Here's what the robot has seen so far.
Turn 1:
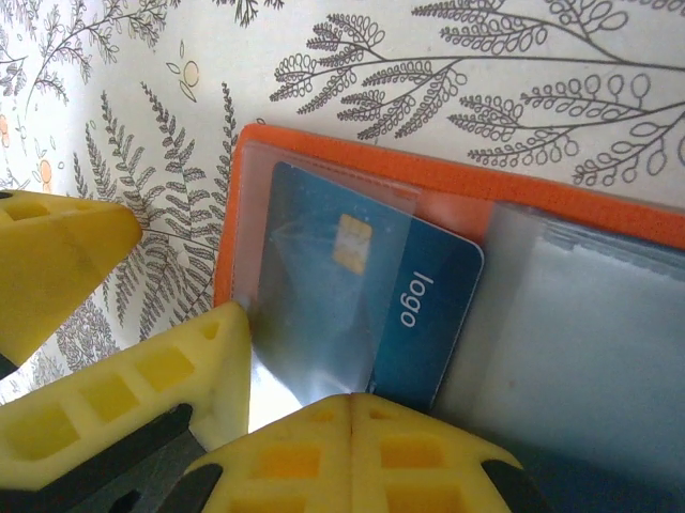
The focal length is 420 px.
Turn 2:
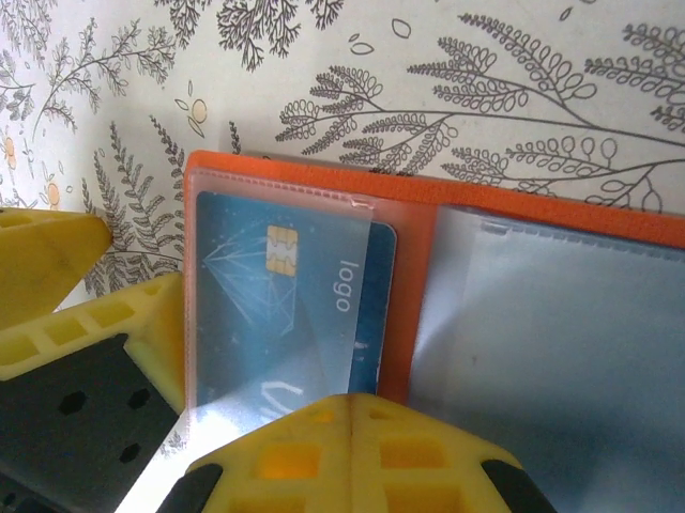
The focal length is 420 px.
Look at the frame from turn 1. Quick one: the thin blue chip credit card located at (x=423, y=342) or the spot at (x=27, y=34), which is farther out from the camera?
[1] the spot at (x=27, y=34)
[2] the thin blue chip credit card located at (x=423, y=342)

1

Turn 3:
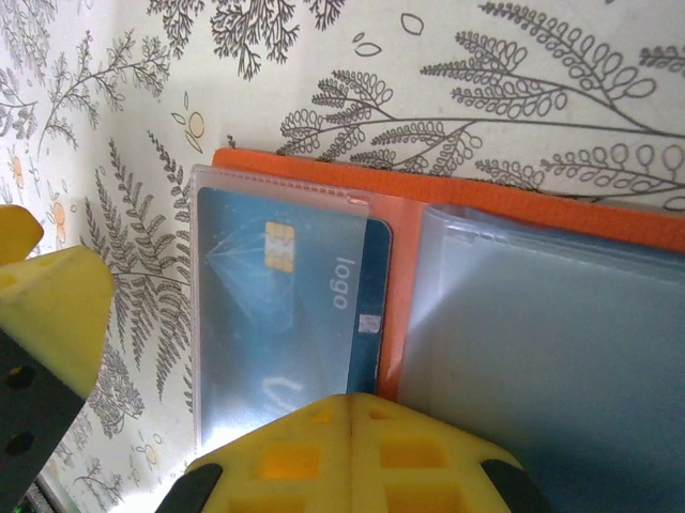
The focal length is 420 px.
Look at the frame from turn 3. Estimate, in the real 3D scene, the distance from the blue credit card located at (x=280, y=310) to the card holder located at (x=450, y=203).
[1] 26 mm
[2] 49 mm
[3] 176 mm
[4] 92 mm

2

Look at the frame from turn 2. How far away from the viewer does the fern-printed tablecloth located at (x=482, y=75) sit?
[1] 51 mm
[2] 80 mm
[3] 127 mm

2

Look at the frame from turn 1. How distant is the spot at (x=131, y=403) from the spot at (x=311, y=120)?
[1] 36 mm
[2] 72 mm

2

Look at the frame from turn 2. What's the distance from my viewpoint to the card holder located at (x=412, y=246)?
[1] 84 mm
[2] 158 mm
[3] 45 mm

1

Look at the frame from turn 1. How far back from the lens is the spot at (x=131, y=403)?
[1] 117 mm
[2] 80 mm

2

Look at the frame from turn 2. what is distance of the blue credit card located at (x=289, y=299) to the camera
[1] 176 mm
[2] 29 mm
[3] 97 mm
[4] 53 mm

3

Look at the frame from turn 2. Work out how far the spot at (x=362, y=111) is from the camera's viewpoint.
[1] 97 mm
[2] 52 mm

1

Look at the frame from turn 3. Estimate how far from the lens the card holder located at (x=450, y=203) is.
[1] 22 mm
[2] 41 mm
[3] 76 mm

3

